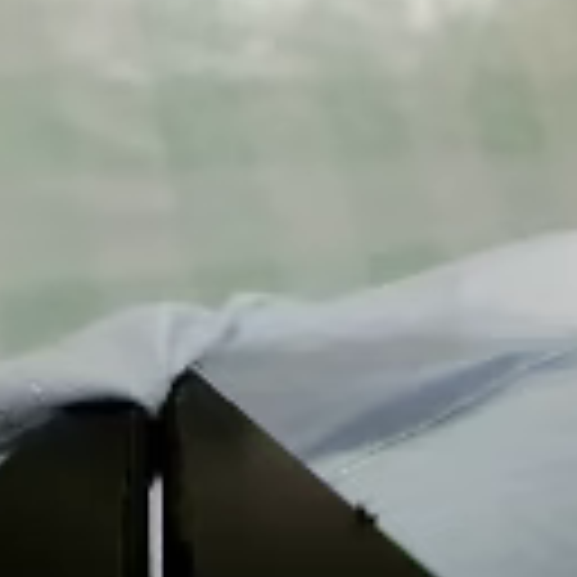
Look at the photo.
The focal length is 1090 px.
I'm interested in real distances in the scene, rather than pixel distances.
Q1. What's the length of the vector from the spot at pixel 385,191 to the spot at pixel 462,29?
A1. 10.3 cm

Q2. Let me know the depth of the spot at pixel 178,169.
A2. 40.9 cm

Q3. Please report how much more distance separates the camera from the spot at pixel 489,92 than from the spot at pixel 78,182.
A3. 11.3 cm

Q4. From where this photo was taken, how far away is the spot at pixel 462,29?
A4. 50.6 cm

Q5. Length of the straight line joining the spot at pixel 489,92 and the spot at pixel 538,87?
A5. 3.1 cm

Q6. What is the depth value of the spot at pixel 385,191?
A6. 45.4 cm

